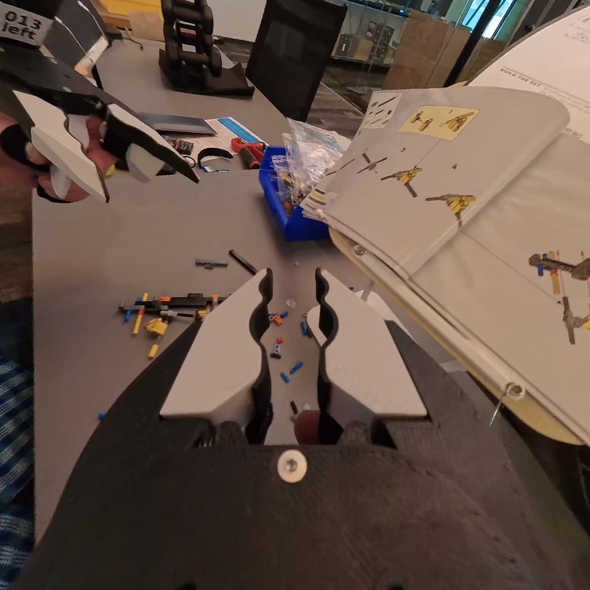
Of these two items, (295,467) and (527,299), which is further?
(527,299)

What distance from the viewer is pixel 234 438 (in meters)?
0.057

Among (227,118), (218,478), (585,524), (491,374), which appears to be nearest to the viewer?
(218,478)

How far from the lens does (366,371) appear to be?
74 mm

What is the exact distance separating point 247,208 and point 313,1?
3.058ft

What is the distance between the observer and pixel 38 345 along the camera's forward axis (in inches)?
12.53

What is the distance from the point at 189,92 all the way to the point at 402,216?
1064 mm

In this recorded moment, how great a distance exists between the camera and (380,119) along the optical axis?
1.115ft

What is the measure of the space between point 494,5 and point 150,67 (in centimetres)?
155.4

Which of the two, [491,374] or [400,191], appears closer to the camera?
[491,374]

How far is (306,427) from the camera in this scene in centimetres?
31.0

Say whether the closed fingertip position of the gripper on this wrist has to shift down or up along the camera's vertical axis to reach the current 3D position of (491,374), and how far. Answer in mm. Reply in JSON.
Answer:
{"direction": "down", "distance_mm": 86}

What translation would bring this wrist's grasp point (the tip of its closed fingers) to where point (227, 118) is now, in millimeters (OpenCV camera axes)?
(-234, -595, 704)

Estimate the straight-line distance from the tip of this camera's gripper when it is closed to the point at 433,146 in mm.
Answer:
225

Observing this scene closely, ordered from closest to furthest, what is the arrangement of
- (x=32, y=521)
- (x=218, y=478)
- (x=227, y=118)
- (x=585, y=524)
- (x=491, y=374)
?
(x=218, y=478), (x=491, y=374), (x=32, y=521), (x=585, y=524), (x=227, y=118)

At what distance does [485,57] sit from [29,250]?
4791mm

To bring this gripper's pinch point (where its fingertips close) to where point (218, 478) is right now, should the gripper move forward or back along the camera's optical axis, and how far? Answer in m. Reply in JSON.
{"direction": "back", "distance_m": 0.105}

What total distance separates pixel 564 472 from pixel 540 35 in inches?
21.32

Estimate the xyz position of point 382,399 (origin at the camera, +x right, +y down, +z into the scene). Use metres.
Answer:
(0.024, 0.028, 0.067)

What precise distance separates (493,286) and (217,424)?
27.5 centimetres

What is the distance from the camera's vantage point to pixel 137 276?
0.407 m

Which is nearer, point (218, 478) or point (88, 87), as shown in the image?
point (218, 478)

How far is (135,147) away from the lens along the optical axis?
10.61 inches

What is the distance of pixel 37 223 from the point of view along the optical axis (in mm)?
426

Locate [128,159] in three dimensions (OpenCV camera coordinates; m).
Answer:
(-0.187, -0.152, 0.278)

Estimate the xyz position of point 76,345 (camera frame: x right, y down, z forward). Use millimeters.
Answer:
(-289, 67, 328)

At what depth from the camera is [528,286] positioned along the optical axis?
226mm
